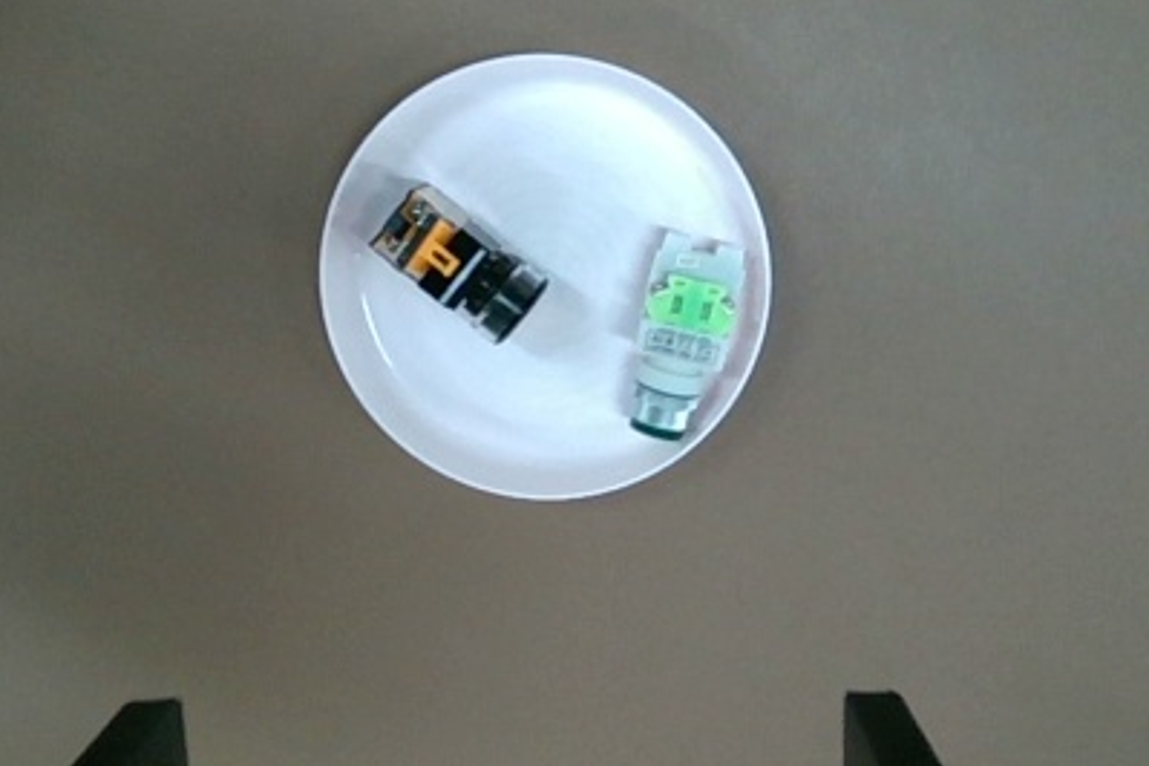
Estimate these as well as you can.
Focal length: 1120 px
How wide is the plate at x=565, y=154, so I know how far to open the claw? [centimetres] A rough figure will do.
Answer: Best guess: 18cm.
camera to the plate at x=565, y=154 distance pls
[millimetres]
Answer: The plate at x=565, y=154 sits about 453mm away.
